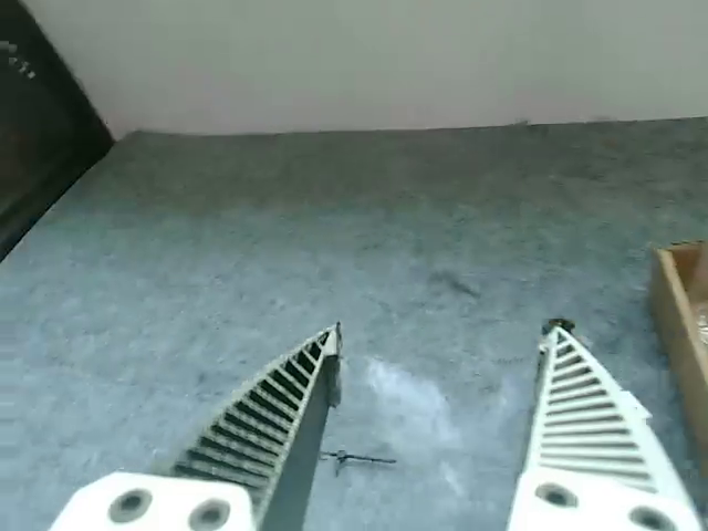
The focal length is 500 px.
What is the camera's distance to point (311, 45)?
441 mm

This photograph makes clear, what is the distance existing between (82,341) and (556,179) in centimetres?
38.0

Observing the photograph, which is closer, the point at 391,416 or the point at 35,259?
the point at 391,416

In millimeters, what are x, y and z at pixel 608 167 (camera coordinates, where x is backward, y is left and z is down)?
(-382, -195, -75)

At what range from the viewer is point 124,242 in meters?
0.446

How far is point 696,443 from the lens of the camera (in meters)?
0.235

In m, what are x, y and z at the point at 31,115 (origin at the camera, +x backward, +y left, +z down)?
(-0.505, 0.324, -0.151)

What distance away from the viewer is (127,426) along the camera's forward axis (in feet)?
1.046

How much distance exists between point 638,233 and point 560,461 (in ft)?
0.989

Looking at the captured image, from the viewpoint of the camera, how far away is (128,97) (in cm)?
53.9

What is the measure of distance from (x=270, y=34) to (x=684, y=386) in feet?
1.327

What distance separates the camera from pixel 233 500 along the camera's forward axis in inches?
2.95

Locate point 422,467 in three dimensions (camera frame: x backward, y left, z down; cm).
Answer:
(-26.3, -3.6, 10.6)

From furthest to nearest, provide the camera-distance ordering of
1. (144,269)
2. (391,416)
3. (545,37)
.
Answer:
(144,269) → (545,37) → (391,416)

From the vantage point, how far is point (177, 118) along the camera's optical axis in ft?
1.782

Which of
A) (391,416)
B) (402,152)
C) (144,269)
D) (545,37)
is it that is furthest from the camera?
(402,152)

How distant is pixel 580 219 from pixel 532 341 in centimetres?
10.9

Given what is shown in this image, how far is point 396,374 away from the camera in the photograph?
30.2cm

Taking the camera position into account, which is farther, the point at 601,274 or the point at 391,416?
the point at 601,274

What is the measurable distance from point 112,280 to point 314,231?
0.173 metres

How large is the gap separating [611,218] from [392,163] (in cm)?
18.2

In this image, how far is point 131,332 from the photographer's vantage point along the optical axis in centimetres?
37.2

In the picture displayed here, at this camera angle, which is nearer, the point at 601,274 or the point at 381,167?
the point at 601,274
